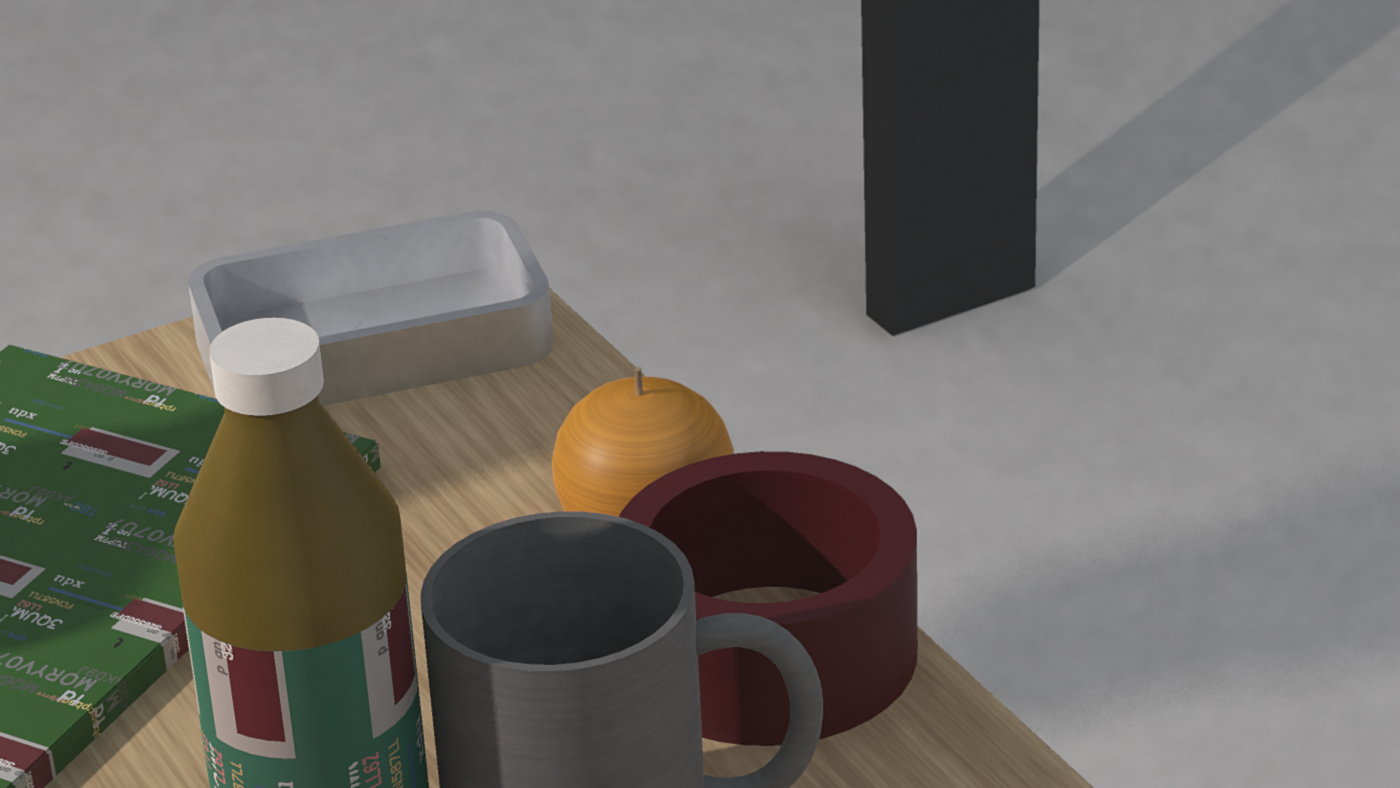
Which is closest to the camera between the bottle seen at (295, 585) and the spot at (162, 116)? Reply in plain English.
Closer: the bottle seen at (295, 585)
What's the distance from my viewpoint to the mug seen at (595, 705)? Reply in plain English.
97.0 centimetres or so.
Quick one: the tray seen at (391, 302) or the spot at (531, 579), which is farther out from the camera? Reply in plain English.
It's the tray seen at (391, 302).
